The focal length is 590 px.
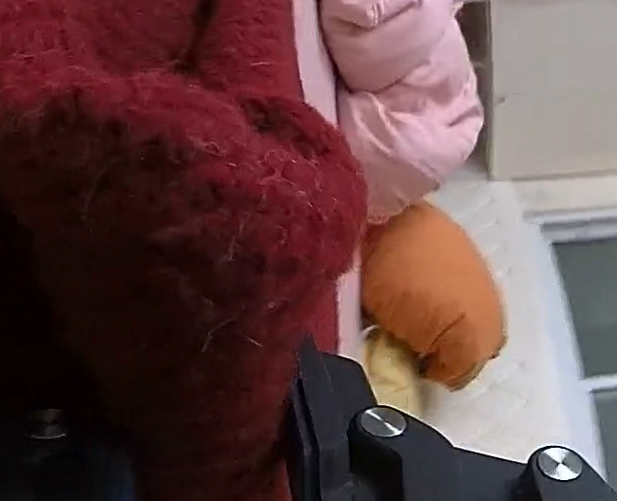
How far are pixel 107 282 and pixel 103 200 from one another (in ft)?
0.037

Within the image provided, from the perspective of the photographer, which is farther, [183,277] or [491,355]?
[491,355]

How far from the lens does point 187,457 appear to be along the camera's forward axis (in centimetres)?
8.4

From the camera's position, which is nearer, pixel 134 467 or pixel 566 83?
pixel 134 467

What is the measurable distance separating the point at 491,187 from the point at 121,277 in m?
2.054

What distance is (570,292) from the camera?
1.672m

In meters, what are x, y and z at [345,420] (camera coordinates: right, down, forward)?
(0.006, 0.027, 0.089)

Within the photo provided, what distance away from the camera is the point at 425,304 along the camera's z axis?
3.416 ft

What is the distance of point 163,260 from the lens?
6.5cm

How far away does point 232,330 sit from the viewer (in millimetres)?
71

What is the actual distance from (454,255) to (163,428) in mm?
1051

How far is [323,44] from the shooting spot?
83.2cm

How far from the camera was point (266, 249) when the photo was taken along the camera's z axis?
0.216 ft

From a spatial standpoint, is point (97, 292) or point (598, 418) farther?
point (598, 418)

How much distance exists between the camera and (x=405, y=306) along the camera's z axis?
1055mm

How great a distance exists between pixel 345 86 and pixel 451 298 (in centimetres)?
41.8

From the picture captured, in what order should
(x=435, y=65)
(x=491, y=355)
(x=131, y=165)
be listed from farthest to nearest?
(x=491, y=355)
(x=435, y=65)
(x=131, y=165)

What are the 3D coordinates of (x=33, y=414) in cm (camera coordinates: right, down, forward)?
(-4.2, 2.7, 8.3)

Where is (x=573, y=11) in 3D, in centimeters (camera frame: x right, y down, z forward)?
(83.8, -68.0, 155.5)

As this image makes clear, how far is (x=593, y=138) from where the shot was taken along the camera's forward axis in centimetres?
185.0

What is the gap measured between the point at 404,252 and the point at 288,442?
100.1 centimetres

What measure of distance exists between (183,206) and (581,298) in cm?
180.1

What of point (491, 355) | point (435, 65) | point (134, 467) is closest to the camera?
point (134, 467)
